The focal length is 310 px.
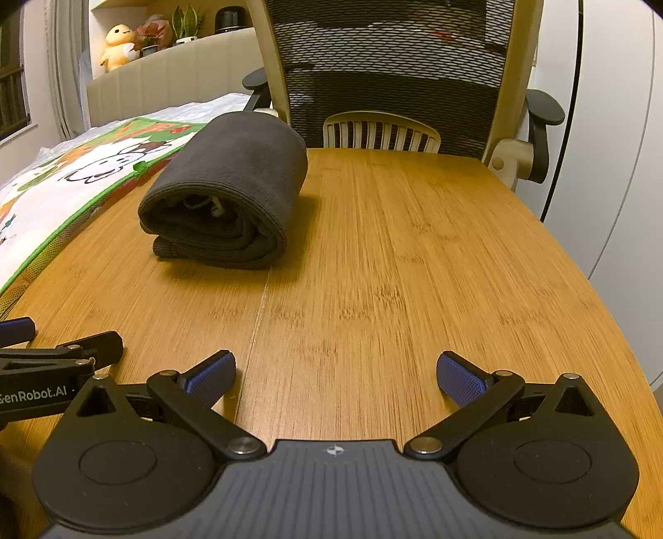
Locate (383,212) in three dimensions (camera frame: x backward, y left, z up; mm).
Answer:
(-274, -43, 62)

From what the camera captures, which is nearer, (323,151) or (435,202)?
(435,202)

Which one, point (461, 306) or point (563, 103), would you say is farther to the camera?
point (563, 103)

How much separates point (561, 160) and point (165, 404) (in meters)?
1.14

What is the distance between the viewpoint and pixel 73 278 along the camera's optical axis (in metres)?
0.20

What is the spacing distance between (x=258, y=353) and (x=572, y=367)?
18.5 cm

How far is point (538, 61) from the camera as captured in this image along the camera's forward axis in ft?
2.62

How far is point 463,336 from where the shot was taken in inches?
6.49

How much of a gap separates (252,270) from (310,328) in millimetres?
68

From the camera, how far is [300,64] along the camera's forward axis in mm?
423

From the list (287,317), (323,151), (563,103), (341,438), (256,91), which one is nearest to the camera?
(341,438)

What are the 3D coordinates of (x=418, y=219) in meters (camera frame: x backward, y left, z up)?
(-0.264, -0.073, 0.054)

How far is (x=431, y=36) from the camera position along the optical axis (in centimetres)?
32.1

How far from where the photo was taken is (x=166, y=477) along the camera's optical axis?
4.1cm

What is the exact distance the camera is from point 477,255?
8.84 inches

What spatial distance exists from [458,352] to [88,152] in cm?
97.4

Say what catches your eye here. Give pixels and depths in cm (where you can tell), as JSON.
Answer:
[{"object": "mesh office chair", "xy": [393, 75]}, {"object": "table", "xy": [414, 257], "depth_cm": 22.2}]

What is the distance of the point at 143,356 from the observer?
5.93 inches
